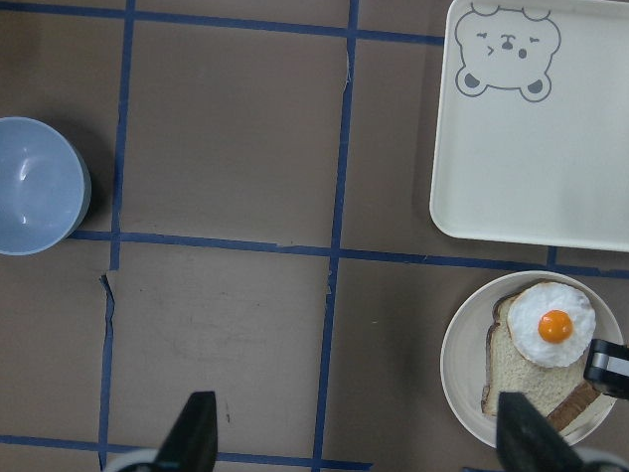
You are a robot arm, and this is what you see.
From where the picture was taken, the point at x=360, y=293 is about 50.6 centimeters away.
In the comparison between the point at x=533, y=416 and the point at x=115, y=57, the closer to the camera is the point at x=533, y=416.
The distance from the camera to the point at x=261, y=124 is 49.9 centimeters.
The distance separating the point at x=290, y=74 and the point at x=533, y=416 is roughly 44.2 centimeters.
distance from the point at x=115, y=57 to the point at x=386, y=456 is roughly 52.9 centimeters
